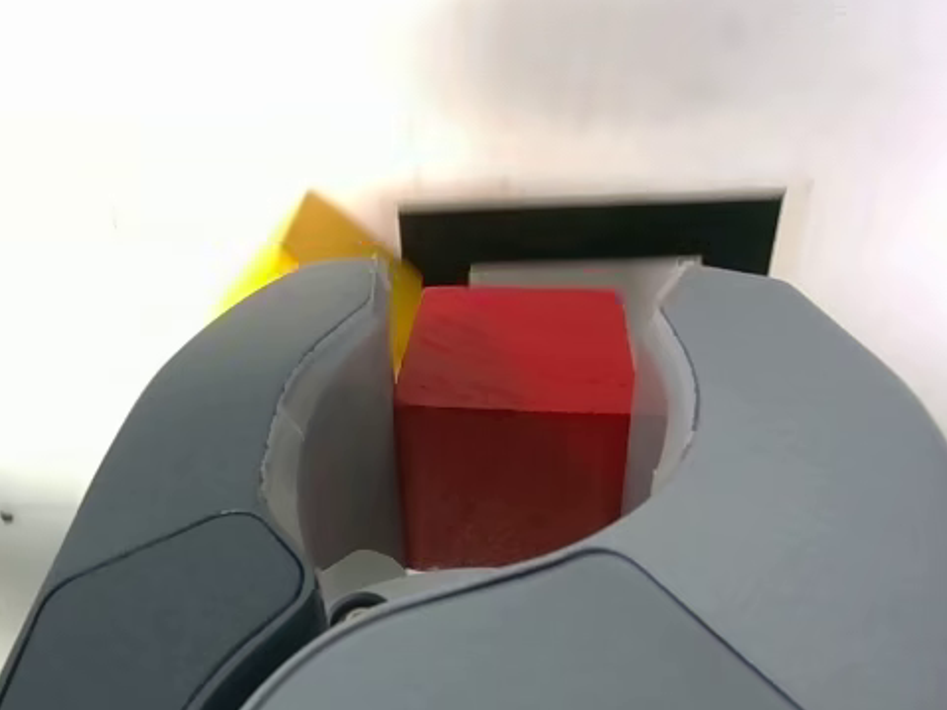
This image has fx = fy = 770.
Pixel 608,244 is 0 cm above the table.
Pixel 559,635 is 15 cm above the table.
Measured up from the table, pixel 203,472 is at 13 cm.
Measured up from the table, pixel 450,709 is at 16 cm.
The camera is 19 cm above the table.
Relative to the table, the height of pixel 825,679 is 16 cm.
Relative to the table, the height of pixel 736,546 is 15 cm.
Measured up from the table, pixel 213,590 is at 15 cm.
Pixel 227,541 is 14 cm above the table.
